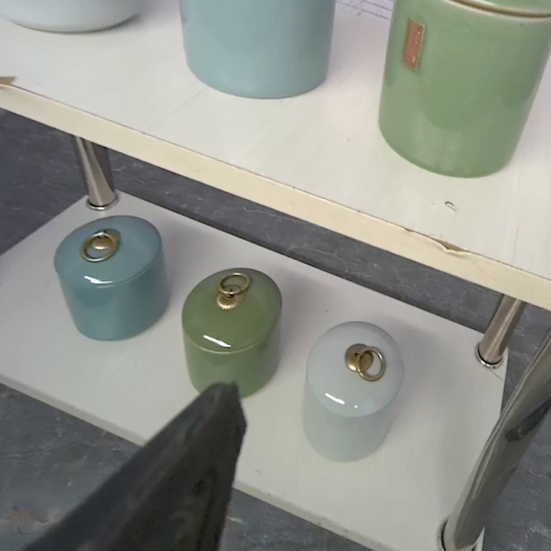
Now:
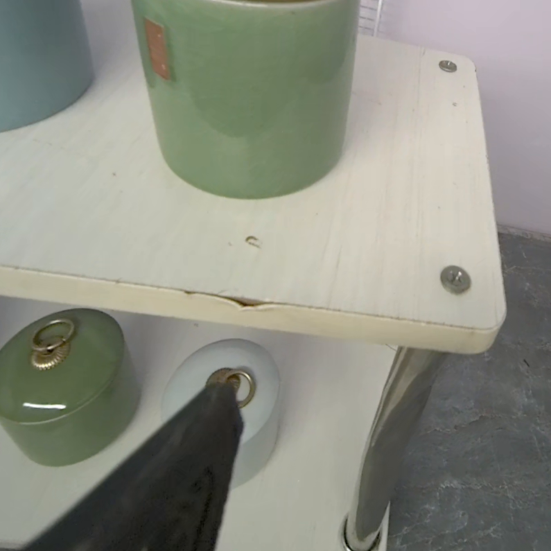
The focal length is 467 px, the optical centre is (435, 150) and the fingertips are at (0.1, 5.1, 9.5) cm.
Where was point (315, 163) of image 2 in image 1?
[499, 155]
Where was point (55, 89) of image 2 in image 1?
[308, 76]
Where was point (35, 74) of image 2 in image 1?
[299, 63]
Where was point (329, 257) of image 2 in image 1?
[509, 230]
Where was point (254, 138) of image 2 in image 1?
[460, 125]
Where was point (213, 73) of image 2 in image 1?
[452, 65]
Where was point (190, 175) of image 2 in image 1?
[402, 149]
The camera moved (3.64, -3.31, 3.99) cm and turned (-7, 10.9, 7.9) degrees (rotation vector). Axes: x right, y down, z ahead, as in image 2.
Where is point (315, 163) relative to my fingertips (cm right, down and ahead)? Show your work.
Match in image 1: (499, 155)
Lens distortion: small
With the camera's turn undone = (499, 155) rotated by (7, -10.9, -7.9) degrees = (406, 95)
Shift in x = 406 - 315 = 91 px
Pixels from centre = 406 - 435 = -29 px
Depth = (focal length * move right - pixels from centre * move ahead) / shift = (467 * 3.64 - (-29) * 3.99) / 91 = (1699.88 - (-115.71)) / 91 = 1815.59 / 91 = 20.0 cm
Right of the camera = (x - centre x) * depth / focal length = (315 - 435) * 20.0 / 467 = -5.1 cm
Down from the camera = (y - centre y) * depth / focal length = (163 - 150) * 20.0 / 467 = 0.6 cm
From the fingertips = (right, down, depth) - fingertips = (-5.1, 0.6, 20.0) - (0.1, 5.1, 9.5) = (-5.2, -4.5, 10.5) cm
Between the fingers? no
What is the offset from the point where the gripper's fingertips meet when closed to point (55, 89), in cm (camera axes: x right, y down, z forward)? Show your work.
Match in image 1: (308, 76)
Lens distortion: small
With the camera's turn undone = (308, 76) rotated by (7, -10.9, -7.9) degrees = (187, 35)
Shift in x = 187 - 55 = 132 px
Pixels from centre = 187 - 435 = -248 px
Depth = (focal length * move right - pixels from centre * move ahead) / shift = (467 * 3.64 - (-248) * 3.99) / 132 = (1699.88 - (-989.52)) / 132 = 2689.4 / 132 = 20.4 cm
Right of the camera ~ -16.7 cm
Down from the camera ~ -2.5 cm
From the fingertips = (right, down, depth) - fingertips = (-16.7, -2.5, 20.4) - (0.1, 5.1, 9.5) = (-16.8, -7.6, 10.9) cm
Between the fingers? no
